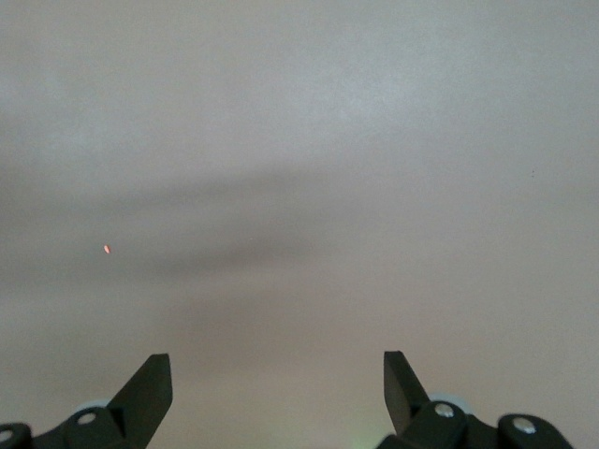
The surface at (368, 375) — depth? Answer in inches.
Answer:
Around 24.7 inches
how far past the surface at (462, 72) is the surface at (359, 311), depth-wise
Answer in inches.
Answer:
Around 3.9 inches
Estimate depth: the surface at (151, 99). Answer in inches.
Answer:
Around 20.4 inches
